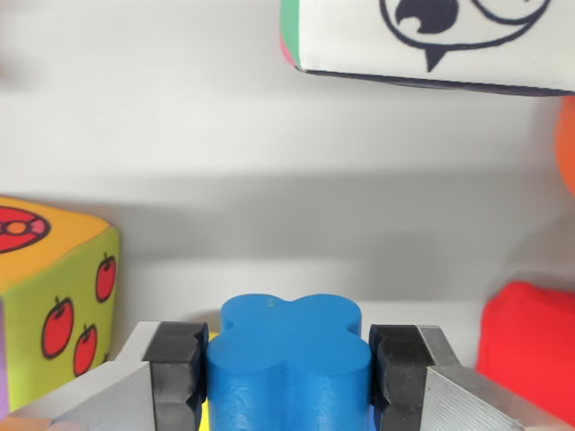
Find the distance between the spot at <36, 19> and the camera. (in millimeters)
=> 175 millimeters.
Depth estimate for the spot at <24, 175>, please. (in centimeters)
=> 19.2 centimeters.
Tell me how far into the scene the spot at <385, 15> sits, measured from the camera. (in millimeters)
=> 100 millimeters.
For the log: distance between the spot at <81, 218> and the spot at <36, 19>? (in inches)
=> 3.1 inches.
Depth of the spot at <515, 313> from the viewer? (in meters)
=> 0.190 meters.
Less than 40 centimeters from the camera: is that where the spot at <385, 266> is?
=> Yep.
